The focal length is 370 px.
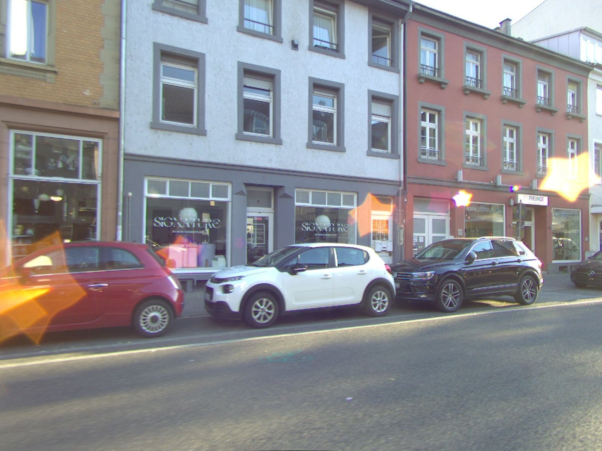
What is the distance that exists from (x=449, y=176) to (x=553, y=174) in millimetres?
6935

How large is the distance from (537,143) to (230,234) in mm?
15439

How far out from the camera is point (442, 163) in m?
14.6

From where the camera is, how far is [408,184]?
45.0 ft

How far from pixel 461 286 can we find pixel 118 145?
8.92m

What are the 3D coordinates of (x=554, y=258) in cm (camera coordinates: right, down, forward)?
(1205, 151, 1778)

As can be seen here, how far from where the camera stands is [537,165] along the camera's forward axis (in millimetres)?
17477

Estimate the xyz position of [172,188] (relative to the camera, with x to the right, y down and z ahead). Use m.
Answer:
(-3.51, -0.98, 10.07)

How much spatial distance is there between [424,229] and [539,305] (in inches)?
240

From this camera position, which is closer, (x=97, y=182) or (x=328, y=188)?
(x=97, y=182)

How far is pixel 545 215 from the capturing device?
17.4 m

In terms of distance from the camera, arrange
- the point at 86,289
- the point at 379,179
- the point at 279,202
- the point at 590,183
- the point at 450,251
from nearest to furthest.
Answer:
the point at 86,289, the point at 450,251, the point at 279,202, the point at 379,179, the point at 590,183

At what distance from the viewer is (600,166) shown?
19798 millimetres

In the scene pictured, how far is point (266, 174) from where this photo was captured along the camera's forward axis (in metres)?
11.2

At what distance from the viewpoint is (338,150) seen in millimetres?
12388

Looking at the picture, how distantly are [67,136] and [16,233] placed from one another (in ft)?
8.24

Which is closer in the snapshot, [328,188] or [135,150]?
[135,150]

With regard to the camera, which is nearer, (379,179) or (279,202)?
(279,202)

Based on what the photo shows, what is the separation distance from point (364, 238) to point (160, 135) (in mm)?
7196

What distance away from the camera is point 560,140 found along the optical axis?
59.6 ft

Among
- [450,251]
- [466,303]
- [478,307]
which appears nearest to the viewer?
[478,307]

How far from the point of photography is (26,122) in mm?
8586

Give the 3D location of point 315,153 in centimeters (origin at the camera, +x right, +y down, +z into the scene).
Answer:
(48, -225, 1201)
